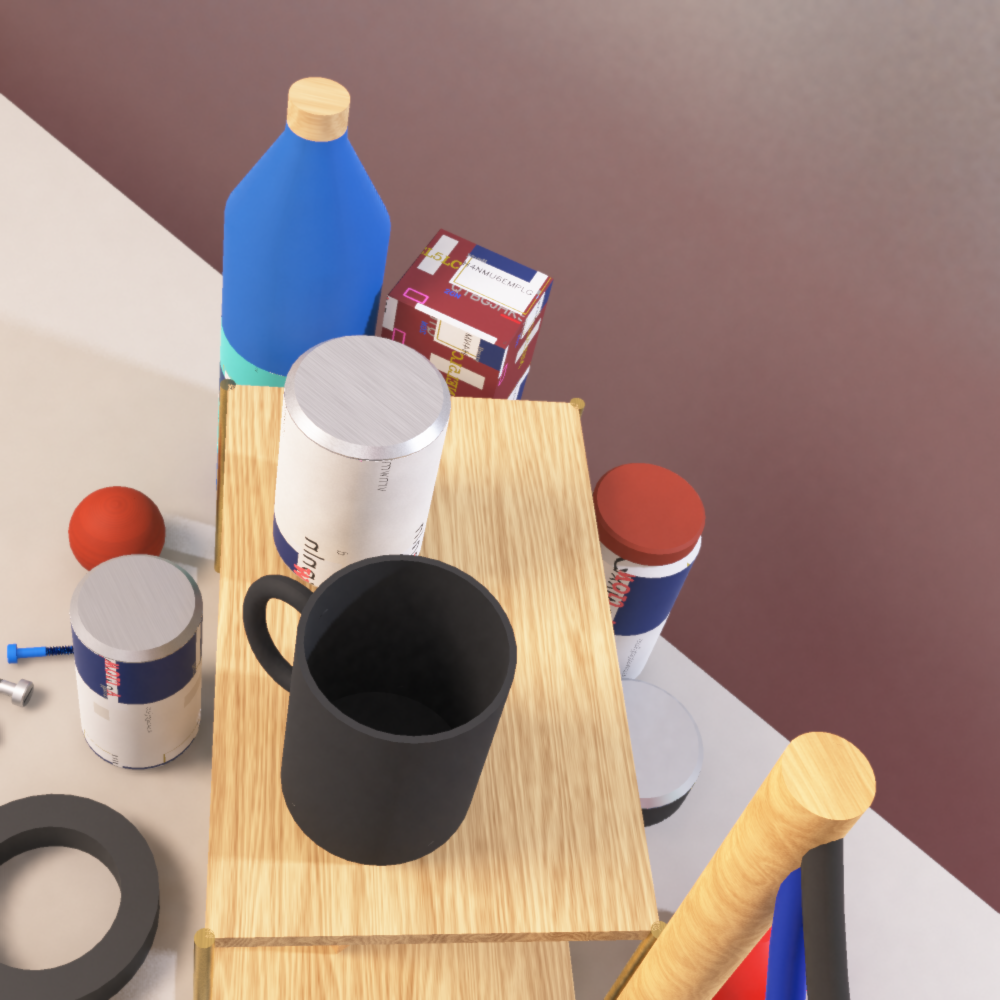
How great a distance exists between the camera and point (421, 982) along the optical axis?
29.42 inches

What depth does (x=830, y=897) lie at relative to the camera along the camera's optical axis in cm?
43.1

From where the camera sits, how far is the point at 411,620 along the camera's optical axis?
615 millimetres

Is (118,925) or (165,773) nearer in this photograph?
(118,925)

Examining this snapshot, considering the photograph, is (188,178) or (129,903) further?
(188,178)

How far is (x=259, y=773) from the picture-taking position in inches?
24.84

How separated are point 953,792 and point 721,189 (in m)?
0.577

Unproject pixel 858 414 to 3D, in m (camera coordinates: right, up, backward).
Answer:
(0.280, 0.067, -1.121)

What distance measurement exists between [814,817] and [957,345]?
68.5 centimetres

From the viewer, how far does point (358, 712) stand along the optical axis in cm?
65.4

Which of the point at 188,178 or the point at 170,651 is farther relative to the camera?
the point at 188,178

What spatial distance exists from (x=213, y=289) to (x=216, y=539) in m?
0.253

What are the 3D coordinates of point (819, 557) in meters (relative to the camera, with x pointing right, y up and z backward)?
(0.274, -0.049, -1.234)

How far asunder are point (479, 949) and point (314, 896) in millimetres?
191

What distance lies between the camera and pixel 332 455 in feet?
2.019

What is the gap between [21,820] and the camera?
750mm

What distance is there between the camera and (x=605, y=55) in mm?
1104

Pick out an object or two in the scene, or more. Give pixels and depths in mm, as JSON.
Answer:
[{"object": "mug", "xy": [390, 678], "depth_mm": 653}, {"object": "ball", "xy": [115, 526], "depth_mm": 839}]
